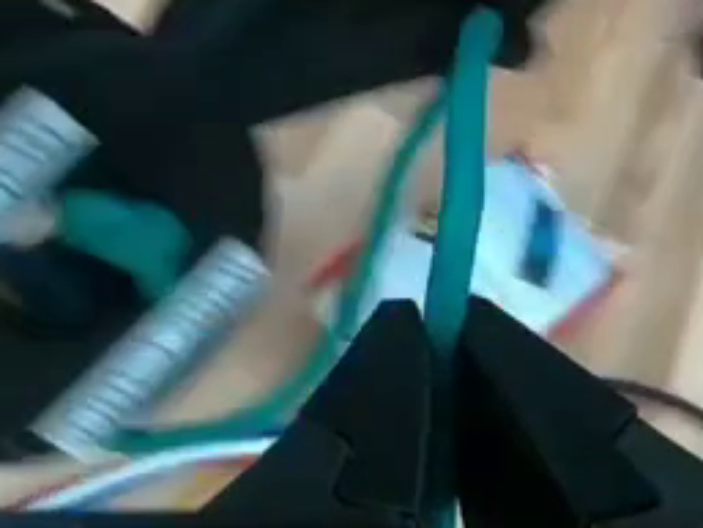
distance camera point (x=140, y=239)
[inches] 5.0 inches.
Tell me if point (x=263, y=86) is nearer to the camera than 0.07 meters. No.
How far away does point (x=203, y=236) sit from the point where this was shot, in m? 0.136 meters.
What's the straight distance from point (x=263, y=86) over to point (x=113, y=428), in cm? 6.3 centimeters.
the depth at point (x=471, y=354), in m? 0.087 meters.
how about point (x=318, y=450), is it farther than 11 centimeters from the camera No.
